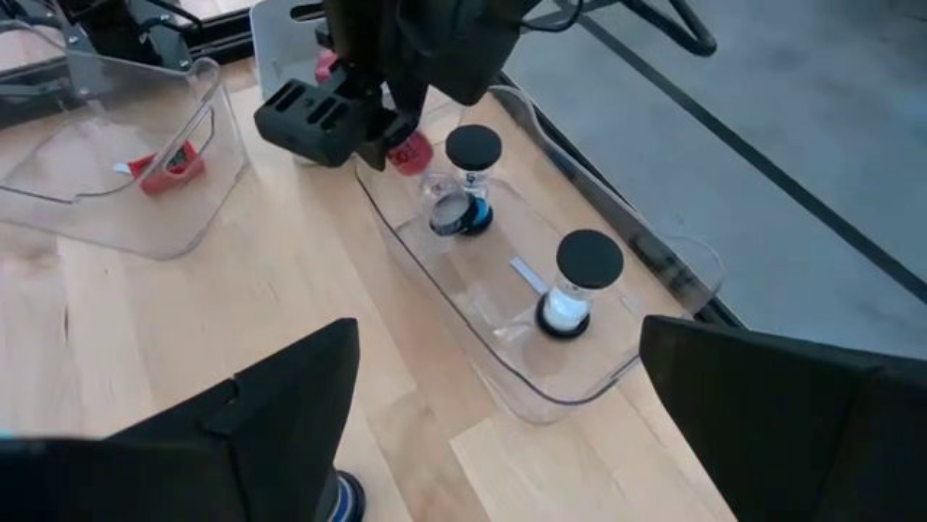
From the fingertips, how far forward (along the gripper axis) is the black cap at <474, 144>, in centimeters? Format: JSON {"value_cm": 30}
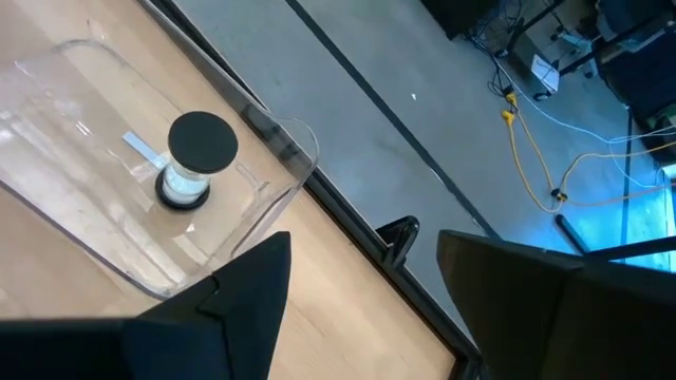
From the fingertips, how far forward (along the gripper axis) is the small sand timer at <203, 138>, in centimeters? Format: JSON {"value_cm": 14}
